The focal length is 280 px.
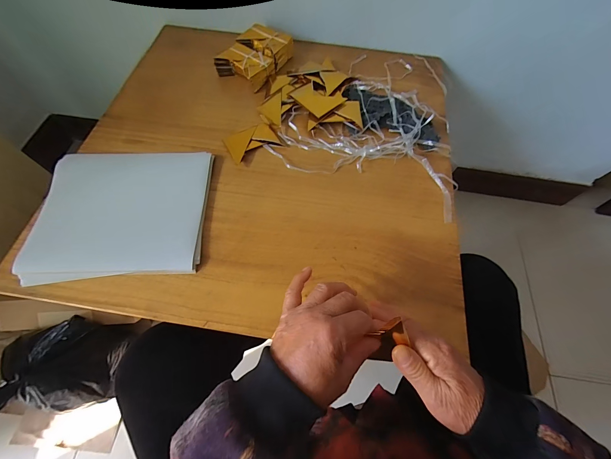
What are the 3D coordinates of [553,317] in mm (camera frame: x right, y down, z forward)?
(1495, 530, 1702)

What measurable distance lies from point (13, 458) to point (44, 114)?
3.375ft

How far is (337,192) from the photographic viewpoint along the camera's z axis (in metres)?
0.47

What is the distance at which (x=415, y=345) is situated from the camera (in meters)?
0.26

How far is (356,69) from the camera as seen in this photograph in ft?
2.05

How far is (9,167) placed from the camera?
828 mm

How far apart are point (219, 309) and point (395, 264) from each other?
0.864 ft

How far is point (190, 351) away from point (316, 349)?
1.235 ft

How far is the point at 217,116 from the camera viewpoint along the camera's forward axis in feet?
1.85

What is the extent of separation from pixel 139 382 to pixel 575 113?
132.2 cm

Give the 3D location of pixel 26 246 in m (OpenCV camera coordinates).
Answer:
(-0.413, 0.025, 0.419)

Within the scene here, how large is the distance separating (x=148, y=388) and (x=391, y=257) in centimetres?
43.2

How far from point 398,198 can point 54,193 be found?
554 millimetres

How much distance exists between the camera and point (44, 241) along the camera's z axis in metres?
0.42

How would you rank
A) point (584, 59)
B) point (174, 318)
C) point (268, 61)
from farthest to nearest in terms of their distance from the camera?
point (584, 59) → point (268, 61) → point (174, 318)

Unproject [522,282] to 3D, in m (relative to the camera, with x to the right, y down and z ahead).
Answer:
(0.691, 0.169, 0.901)

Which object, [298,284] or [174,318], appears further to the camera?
[174,318]

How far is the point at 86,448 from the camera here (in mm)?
658

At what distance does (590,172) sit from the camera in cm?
89.4

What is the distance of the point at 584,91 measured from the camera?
2.732ft

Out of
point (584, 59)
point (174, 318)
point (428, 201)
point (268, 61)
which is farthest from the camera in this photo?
point (584, 59)

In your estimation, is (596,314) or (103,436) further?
(596,314)

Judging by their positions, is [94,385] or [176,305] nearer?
[176,305]
